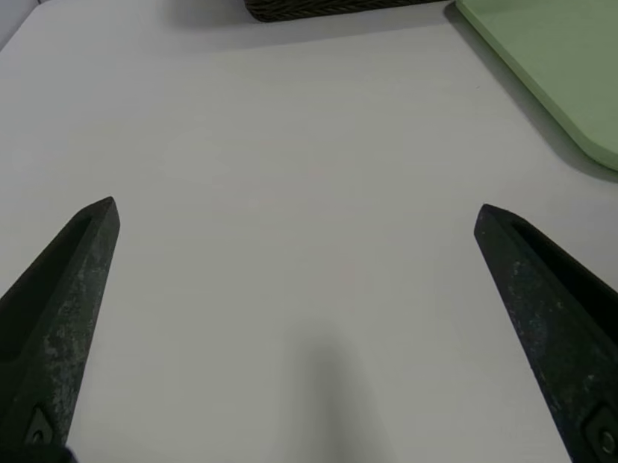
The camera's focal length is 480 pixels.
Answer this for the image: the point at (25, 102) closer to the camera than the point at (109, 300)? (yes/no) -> no
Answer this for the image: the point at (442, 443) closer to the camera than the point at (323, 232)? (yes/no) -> yes
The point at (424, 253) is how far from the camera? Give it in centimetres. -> 23.2cm
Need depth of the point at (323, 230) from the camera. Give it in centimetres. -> 24.5cm
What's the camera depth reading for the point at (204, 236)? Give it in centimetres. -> 24.6cm
